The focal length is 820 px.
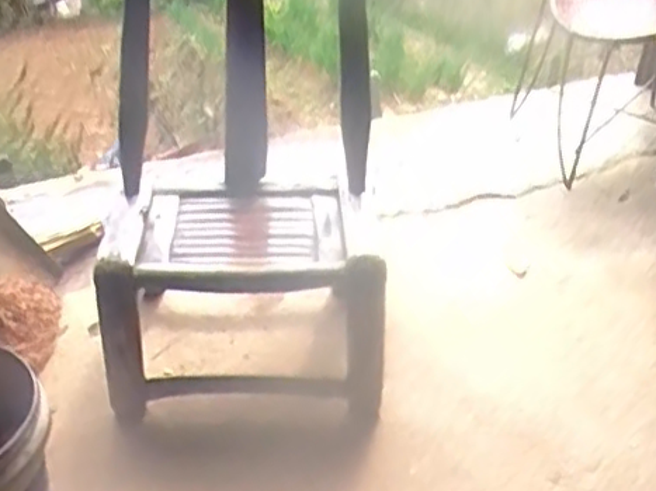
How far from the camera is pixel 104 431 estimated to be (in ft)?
4.003

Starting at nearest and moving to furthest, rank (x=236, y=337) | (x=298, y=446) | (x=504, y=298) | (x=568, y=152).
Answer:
(x=298, y=446) < (x=236, y=337) < (x=504, y=298) < (x=568, y=152)

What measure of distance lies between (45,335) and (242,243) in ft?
1.242

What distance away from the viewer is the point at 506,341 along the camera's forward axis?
1.399 metres

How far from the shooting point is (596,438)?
120.4 cm

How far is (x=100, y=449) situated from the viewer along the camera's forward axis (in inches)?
46.91

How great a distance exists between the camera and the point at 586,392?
1.288 m

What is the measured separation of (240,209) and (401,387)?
0.376 metres

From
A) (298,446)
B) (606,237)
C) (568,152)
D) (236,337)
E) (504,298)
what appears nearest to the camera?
(298,446)

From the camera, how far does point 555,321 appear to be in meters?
1.443

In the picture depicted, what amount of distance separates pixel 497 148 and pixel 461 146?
82 mm

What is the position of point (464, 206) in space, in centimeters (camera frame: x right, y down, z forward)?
(28.6, -8.0, 176.1)

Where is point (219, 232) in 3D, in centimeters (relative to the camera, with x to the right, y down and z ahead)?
(-17.2, -2.1, 129.3)

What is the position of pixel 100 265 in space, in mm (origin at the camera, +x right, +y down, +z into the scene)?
(-327, 29, 1155)

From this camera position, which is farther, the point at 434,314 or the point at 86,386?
the point at 434,314

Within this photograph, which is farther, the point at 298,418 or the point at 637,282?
the point at 637,282

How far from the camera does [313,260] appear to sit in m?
1.150

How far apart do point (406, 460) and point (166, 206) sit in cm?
52.9

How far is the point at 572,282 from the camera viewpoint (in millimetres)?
1536

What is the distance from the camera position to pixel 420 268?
4.977ft

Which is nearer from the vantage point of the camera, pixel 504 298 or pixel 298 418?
pixel 298 418

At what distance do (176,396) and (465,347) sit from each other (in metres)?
0.488

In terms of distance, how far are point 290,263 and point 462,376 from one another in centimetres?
36.4
